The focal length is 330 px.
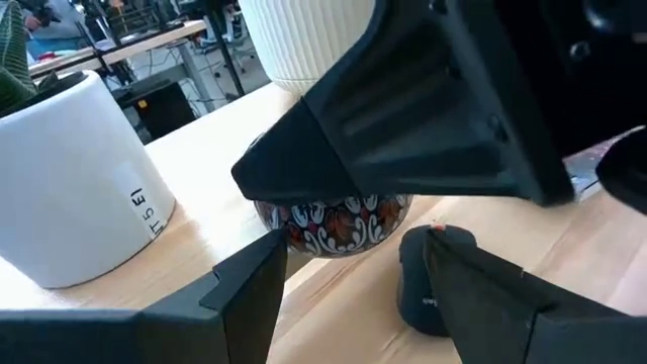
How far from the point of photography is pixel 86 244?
13.9cm

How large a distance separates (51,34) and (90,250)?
2.679 m

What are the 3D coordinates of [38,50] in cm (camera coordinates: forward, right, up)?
(206.0, -182.8, 86.1)

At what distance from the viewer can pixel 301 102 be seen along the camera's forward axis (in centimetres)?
8.0

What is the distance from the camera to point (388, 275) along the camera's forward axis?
28.6 centimetres

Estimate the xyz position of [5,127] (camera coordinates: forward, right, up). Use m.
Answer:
(0.111, -0.109, 0.020)

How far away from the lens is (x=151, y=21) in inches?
78.91

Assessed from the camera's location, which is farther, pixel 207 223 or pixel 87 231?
pixel 207 223

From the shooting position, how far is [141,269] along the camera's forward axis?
5.74 inches

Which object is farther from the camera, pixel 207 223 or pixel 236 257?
pixel 207 223

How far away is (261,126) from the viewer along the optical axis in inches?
9.48

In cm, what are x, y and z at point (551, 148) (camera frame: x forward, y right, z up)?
(5.1, 3.6, 0.6)

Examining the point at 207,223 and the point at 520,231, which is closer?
the point at 207,223

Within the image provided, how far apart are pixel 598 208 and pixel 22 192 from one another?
0.395 m

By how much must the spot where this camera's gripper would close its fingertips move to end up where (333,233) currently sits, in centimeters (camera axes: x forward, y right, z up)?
(0.2, -0.8, 0.3)

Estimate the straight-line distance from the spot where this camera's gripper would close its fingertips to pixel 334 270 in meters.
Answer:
0.203

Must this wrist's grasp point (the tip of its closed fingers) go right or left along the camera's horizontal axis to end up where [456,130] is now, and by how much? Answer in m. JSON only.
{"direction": "right", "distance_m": 0.018}

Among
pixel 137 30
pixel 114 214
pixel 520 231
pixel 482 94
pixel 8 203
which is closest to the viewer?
pixel 482 94

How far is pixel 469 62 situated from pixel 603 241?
0.293 meters

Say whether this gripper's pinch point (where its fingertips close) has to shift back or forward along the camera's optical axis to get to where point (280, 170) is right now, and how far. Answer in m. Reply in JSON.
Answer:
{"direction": "back", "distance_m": 0.018}

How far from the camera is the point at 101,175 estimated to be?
137 millimetres

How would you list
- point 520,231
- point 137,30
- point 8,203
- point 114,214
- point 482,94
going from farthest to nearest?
point 137,30 → point 520,231 → point 114,214 → point 8,203 → point 482,94

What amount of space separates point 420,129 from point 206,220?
0.125 m

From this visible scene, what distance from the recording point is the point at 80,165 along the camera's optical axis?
129 millimetres

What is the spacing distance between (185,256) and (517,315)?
0.131 meters

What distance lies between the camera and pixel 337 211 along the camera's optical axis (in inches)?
4.26

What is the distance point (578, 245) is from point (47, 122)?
1.148 feet
